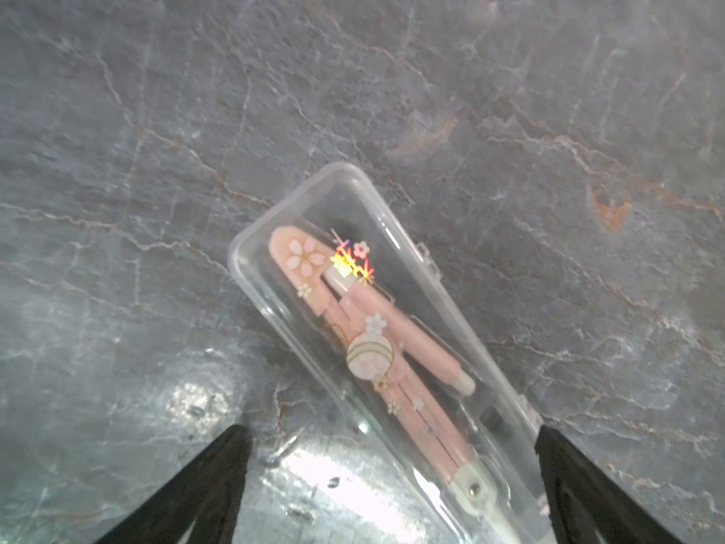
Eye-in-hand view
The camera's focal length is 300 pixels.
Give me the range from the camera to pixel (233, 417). Roughly 10.2 centimeters
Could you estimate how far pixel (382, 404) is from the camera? Roughly 10.6 centimeters
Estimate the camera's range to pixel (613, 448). Roughly 11.4 centimeters
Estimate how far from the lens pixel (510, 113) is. Roughly 10.0 centimeters
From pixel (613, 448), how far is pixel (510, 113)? Roughly 12.9 centimeters
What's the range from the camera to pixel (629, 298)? Roughly 10.9 centimeters
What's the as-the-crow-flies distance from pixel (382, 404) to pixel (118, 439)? Roughly 8.1 centimeters
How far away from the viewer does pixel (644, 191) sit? Roughly 10.5 centimeters
